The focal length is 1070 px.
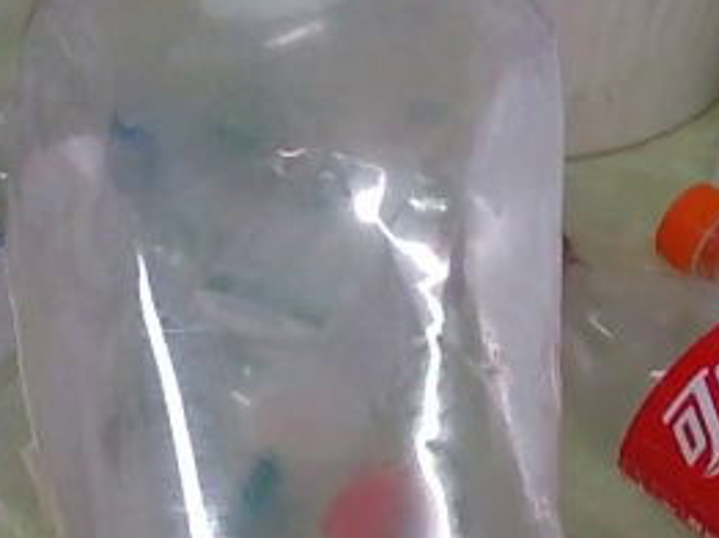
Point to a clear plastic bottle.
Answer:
(303, 415)

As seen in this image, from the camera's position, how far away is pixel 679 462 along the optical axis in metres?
0.28

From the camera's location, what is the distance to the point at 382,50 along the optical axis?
0.10 metres

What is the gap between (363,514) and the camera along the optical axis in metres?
0.08

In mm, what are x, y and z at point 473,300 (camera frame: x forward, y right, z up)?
(89, 9, -3)

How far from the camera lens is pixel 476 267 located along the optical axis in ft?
0.29

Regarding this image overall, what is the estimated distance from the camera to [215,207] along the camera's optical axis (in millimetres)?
90

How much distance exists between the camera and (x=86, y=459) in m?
0.09

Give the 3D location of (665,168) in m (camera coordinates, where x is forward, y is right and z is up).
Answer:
(0.442, 0.123, 0.039)

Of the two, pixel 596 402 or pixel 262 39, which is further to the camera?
pixel 596 402

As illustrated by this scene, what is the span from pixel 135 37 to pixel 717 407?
0.726ft

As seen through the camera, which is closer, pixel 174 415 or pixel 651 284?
pixel 174 415

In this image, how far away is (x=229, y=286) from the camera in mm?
88

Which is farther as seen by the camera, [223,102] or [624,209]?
[624,209]

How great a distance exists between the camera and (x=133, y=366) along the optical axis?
0.09 meters

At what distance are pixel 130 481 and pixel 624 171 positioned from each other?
1.250 feet

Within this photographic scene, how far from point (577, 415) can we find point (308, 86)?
0.792ft

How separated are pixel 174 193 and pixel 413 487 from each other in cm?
3.2
